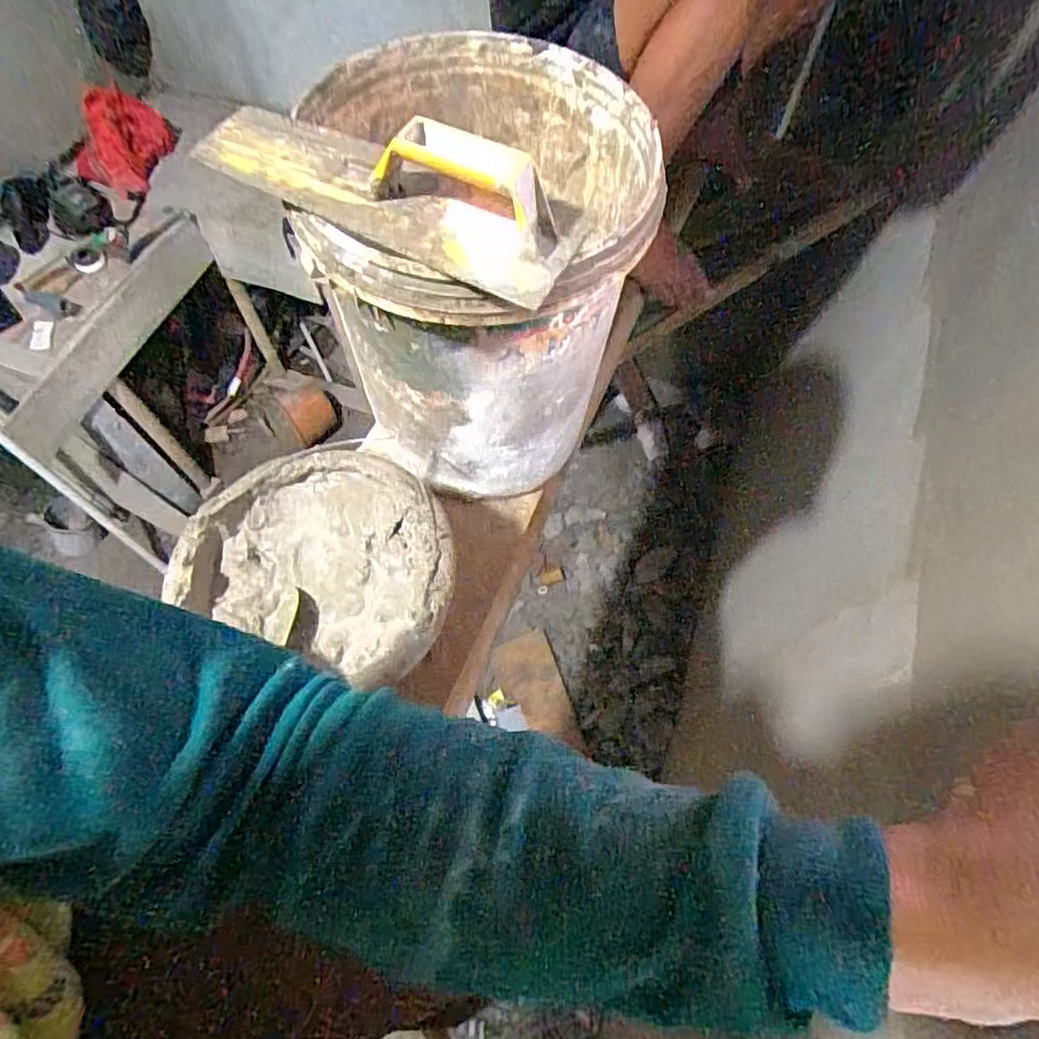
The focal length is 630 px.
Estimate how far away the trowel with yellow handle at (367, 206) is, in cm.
45.1
